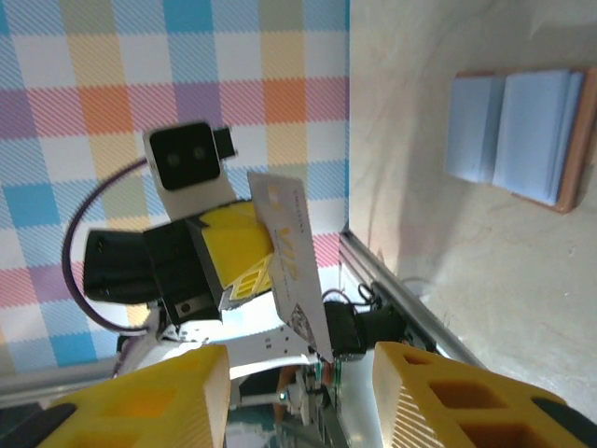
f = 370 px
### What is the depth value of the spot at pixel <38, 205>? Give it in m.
0.726

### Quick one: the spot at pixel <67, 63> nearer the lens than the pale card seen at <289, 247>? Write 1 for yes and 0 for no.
0

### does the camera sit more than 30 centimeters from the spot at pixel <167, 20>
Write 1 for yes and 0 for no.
1

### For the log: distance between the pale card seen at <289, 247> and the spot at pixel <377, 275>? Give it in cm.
53.1

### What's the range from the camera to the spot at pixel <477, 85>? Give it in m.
0.344

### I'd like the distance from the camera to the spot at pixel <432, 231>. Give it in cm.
47.5

